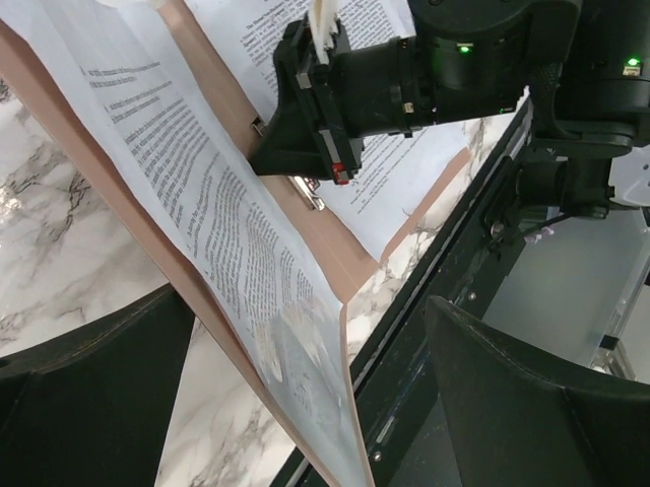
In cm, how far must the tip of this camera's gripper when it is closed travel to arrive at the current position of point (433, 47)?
12.7

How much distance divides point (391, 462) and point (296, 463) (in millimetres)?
145

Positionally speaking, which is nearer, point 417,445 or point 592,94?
point 592,94

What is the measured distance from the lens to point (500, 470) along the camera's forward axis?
8.7 cm

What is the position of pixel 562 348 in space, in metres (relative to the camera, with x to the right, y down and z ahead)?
(0.432, 0.184, 0.726)

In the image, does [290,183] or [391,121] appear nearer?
[391,121]

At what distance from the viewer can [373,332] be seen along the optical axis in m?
0.453

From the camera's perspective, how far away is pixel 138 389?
102 mm

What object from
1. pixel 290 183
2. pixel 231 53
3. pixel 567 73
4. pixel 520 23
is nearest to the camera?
pixel 520 23

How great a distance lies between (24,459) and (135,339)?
3.9 cm

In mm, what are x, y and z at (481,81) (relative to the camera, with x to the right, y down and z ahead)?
(77, -83, 196)

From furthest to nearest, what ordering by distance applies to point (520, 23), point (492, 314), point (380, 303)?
point (492, 314)
point (380, 303)
point (520, 23)

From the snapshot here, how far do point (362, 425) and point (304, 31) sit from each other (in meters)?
0.408

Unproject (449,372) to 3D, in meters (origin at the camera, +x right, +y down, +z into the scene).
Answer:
(0.037, 0.038, 0.121)

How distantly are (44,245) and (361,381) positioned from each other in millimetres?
337

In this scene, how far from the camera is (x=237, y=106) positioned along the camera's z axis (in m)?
0.329

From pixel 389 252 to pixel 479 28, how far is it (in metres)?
0.309

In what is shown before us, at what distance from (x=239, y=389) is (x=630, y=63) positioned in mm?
362

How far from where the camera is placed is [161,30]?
28.6 cm

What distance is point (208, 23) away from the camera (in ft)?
1.008

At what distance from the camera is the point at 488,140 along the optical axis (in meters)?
0.529

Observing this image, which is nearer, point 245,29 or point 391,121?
point 391,121

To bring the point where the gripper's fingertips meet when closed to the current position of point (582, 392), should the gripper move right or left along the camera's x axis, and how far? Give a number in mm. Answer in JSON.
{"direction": "right", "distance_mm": 44}

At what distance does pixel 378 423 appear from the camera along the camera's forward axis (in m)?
0.473

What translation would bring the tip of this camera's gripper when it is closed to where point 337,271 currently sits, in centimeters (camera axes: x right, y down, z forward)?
(1.7, 0.5, 26.1)

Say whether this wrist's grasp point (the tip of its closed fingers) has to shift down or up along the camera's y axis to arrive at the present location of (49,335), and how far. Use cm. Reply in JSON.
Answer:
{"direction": "down", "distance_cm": 4.2}

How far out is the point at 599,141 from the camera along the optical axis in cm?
20.8
